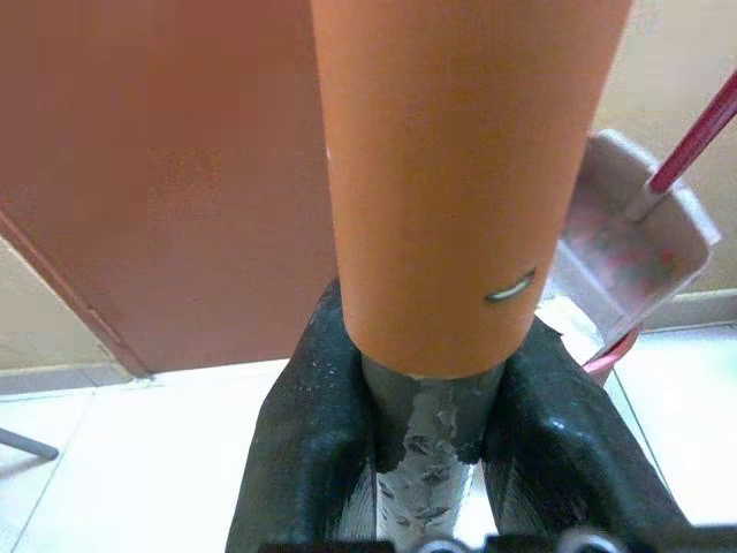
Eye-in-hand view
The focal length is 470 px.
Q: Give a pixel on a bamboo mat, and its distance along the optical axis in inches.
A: I'd need a view that shows the bamboo mat, and this one doesn't.
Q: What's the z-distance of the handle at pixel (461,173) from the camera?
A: It's 2.1 in away.
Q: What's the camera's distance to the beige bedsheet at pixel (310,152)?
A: I'd need a view that shows the beige bedsheet, and this one doesn't.
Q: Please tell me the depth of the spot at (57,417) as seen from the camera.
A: The depth is 39.5 in.
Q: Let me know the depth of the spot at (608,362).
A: I'd estimate 23.8 in.
